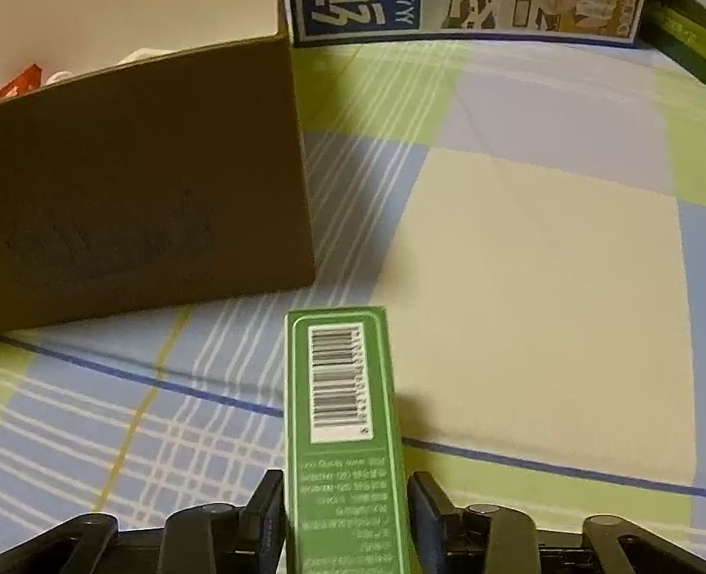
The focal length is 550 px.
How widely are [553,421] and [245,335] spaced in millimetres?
129

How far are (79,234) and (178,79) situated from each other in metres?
0.078

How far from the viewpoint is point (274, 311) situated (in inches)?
9.33

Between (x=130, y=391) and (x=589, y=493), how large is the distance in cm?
18.6

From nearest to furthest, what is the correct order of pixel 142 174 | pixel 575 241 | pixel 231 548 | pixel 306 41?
pixel 231 548, pixel 142 174, pixel 575 241, pixel 306 41

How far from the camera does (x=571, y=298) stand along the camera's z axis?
23.7 cm

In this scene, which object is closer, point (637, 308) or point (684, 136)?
point (637, 308)

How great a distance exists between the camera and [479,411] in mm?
205

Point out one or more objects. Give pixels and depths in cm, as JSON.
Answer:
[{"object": "green carton", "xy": [348, 462], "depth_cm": 12.1}]

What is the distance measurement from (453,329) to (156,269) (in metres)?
0.125

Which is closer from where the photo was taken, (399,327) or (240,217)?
(240,217)

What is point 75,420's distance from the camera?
0.681 ft

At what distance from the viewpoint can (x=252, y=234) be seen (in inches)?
8.40

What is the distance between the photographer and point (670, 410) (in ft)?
0.656

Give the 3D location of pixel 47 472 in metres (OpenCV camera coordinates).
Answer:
(-0.124, 0.072, 0.192)

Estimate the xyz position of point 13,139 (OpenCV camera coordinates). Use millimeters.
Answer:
(-111, -52, 156)

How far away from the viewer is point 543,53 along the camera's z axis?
384 millimetres

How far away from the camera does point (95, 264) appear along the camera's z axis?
0.692 feet
